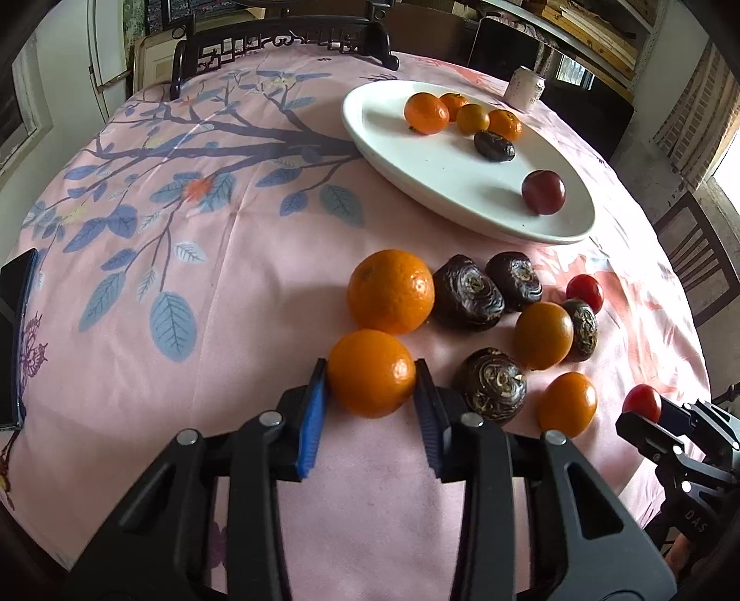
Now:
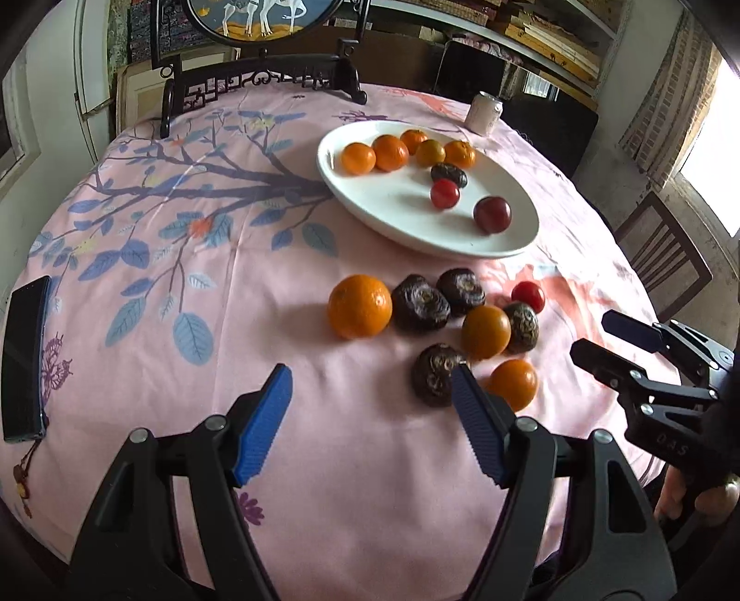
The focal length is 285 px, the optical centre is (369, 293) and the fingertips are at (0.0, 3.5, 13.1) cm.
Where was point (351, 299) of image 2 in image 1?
[381, 281]
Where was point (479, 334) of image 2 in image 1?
[538, 338]
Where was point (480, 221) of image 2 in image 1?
[530, 198]
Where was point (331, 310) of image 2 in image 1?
[352, 294]
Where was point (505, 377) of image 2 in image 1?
[562, 395]
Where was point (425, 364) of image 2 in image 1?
[473, 377]
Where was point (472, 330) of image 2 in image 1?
[531, 333]
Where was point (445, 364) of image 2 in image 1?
[498, 378]
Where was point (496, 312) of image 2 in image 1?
[558, 311]
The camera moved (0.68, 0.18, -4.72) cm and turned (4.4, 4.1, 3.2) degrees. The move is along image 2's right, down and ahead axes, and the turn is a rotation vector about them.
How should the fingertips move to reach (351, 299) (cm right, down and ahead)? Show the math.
In image 1: (381, 281)
Lens distortion: small
With the camera's turn undone = (381, 281) rotated by (-4.4, -4.1, -3.2) degrees = (361, 303)
Disparity in x = 361 - 351 = 10 px
Pixels from centre = 361 - 369 = -8 px
Depth = (focal length * move right - pixels from centre * move ahead) / disparity = (285 * 0.68 - (-8) * (-4.72)) / 10 = (193.8 - 37.76) / 10 = 156.04 / 10 = 15.6 cm
Right of the camera = (x - centre x) * depth / focal length = (351 - 369) * 15.6 / 285 = -1.0 cm
Down from the camera = (y - centre y) * depth / focal length = (299 - 293) * 15.6 / 285 = 0.3 cm
Offset = (right, down, depth) - fingertips = (-1.0, 0.3, 15.6) - (0.0, 3.5, 13.1) = (-1.0, -3.2, 2.5) cm
Would closing now pinch that exact spot? no
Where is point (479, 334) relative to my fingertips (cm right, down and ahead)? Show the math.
In image 1: (538, 338)
Lens distortion: too large to triangulate
Depth: about 17.7 cm
Right of the camera: about 7.2 cm
Down from the camera: about 2.7 cm
Offset = (right, down, depth) - fingertips = (7.2, 2.7, 17.7) - (0.0, 3.5, 13.1) = (7.2, -0.8, 4.6) cm
Would closing now pinch that exact spot? no
